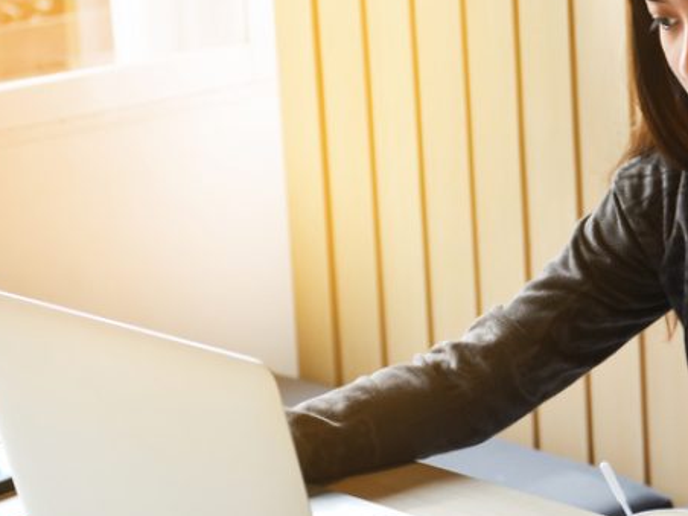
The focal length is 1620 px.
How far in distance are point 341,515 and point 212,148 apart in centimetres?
180

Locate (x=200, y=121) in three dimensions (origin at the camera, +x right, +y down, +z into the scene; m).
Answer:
(-0.28, -0.27, 3.22)

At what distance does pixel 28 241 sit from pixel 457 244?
0.79 metres

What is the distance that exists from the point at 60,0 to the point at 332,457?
172 centimetres

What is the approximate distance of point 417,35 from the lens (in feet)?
10.1

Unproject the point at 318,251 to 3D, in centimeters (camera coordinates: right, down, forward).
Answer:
(-5, -1, 342)

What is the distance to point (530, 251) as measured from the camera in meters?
2.97

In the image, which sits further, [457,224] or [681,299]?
[457,224]

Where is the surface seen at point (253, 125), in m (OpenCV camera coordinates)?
(-0.18, -0.27, 3.34)

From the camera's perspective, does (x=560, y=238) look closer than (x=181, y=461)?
No

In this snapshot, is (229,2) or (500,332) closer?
(500,332)

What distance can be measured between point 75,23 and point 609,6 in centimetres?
105

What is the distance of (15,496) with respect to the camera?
172cm

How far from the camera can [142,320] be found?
3201 millimetres

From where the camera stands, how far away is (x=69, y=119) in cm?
298

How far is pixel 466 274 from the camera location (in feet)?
10.2

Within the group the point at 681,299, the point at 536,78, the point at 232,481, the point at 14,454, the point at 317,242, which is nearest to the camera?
the point at 232,481

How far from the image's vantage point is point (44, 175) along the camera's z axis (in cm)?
296

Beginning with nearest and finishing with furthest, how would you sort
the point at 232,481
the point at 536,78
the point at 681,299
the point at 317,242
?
the point at 232,481 → the point at 681,299 → the point at 536,78 → the point at 317,242

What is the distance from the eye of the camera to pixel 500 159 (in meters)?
2.98

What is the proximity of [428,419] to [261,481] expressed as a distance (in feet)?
1.61

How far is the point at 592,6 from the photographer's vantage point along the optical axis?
2.73m

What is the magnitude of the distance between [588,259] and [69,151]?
4.89ft
